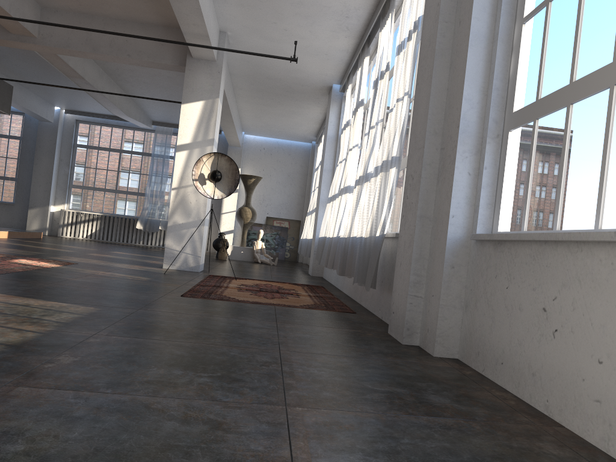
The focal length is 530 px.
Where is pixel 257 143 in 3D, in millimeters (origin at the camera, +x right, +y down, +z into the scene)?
(-2420, -3288, 17659)

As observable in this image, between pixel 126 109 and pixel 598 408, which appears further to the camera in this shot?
pixel 126 109

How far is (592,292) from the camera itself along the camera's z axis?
7.45 feet

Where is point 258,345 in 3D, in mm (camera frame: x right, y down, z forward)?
(-453, 651, 3371)

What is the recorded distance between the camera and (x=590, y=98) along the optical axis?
2.65 meters

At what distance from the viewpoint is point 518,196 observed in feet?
10.8

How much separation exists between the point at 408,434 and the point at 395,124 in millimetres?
3900

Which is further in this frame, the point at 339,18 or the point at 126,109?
the point at 126,109

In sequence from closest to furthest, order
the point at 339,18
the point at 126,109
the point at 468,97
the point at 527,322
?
the point at 527,322 < the point at 468,97 < the point at 339,18 < the point at 126,109

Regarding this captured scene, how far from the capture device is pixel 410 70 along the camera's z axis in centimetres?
521

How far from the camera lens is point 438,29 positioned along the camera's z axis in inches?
158

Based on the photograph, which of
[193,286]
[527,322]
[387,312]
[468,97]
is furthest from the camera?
[193,286]

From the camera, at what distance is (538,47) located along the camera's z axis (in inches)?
129

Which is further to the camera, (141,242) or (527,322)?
(141,242)

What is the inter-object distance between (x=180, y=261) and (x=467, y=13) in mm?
6301

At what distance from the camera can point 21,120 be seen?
16747 mm

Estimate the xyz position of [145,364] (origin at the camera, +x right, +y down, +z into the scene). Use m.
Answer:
(-0.91, 0.60, 2.62)

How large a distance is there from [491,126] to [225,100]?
8.64m

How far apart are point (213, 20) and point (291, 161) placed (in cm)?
988

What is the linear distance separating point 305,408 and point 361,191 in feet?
15.0

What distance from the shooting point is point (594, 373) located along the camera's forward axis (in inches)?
86.4

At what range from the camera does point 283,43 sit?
29.4 feet

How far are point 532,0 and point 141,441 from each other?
3.36 m
